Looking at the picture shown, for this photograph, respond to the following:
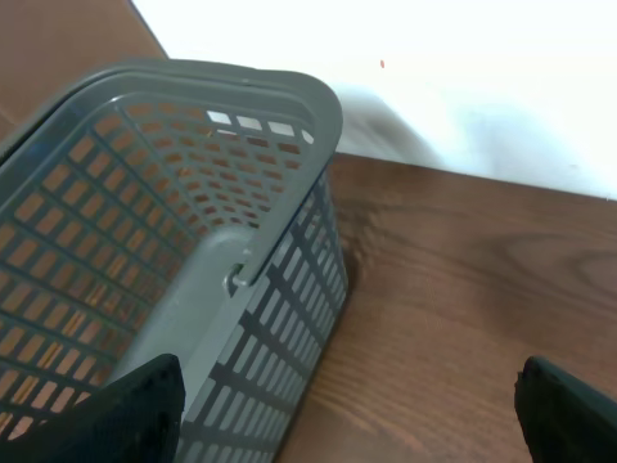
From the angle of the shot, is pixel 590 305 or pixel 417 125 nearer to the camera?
pixel 590 305

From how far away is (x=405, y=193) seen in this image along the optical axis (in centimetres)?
57.7

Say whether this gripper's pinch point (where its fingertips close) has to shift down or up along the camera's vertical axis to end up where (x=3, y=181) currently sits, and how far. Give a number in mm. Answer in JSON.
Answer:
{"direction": "up", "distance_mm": 74}

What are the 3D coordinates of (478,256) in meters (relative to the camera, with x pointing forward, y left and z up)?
(0.496, -0.209, -0.031)

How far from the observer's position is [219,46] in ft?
1.926

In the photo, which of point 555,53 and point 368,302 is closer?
point 555,53

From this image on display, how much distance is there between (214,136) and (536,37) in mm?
325

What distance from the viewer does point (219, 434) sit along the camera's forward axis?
0.290 m

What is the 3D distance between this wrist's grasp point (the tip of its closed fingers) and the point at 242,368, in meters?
0.211

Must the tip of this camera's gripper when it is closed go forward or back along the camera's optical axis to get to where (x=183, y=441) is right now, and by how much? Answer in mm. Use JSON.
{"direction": "forward", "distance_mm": 158}

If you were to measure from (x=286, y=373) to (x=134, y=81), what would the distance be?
0.303 metres

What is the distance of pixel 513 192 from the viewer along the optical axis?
527 millimetres

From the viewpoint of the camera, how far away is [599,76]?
1.225ft

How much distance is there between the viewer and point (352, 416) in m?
0.445

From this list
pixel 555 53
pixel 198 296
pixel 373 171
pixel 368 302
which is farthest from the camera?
pixel 373 171

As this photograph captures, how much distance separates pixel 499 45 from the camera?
0.397 m

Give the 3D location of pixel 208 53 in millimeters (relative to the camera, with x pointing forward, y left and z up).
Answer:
(607, 140, 253)

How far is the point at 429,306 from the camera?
48.1 cm

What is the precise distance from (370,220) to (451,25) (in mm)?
259

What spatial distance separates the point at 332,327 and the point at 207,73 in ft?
0.919

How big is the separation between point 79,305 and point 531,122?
529 millimetres

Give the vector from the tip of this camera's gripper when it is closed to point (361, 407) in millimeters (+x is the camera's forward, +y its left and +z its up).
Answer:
(352, -50, -156)

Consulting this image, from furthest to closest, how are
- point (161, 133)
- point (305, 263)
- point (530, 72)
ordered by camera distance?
1. point (161, 133)
2. point (530, 72)
3. point (305, 263)

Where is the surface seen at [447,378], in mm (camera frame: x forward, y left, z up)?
(434, -150, -158)

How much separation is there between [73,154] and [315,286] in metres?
0.262

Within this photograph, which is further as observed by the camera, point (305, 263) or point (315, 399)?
point (315, 399)

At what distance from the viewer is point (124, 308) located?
51.0 cm
